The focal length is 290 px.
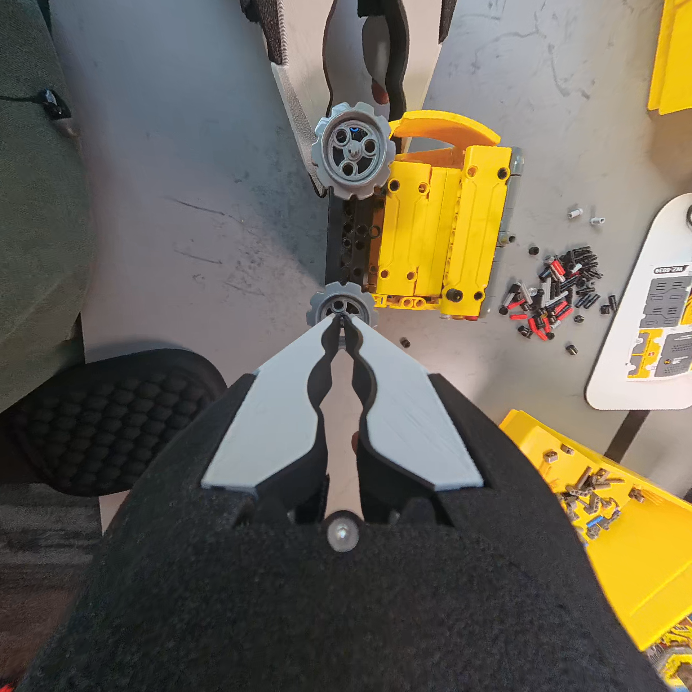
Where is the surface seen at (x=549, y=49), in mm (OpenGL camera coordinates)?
(151, 221, -216)

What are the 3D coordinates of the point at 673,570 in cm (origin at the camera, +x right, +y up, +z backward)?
(38.9, -26.7, -34.5)

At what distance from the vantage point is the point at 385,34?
0.511 feet

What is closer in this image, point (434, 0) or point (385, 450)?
point (385, 450)

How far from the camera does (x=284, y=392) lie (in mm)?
88

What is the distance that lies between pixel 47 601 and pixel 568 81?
2263 mm

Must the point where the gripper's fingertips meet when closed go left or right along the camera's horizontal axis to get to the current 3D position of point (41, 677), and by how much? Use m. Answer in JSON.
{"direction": "left", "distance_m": 0.042}

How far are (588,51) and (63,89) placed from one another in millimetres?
366

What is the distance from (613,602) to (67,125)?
0.721 metres

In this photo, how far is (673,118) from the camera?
24.3 cm

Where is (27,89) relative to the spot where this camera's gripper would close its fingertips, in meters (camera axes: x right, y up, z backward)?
(-0.177, 0.128, -0.009)

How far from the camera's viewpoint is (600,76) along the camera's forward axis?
0.226 meters

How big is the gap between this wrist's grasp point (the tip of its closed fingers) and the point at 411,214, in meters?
0.072

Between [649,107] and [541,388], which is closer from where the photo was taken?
[649,107]

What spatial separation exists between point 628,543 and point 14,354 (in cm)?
67.9

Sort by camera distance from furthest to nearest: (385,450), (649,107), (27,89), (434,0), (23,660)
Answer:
(23,660), (649,107), (27,89), (434,0), (385,450)

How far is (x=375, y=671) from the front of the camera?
0.038 m

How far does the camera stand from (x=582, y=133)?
0.238 meters

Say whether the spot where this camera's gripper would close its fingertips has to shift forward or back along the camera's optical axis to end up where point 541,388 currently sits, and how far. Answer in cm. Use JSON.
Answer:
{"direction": "forward", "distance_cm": 17.0}

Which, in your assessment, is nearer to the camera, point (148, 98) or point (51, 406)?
point (148, 98)

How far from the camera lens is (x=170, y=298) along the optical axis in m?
0.242

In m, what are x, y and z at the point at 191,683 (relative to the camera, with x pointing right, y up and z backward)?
(-0.020, -0.043, -0.037)

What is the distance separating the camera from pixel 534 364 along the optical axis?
12.24 inches

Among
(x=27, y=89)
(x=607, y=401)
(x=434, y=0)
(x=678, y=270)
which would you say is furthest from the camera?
(x=607, y=401)

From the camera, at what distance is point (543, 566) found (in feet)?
0.167

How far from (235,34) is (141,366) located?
247 millimetres

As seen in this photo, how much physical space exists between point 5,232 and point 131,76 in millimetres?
128
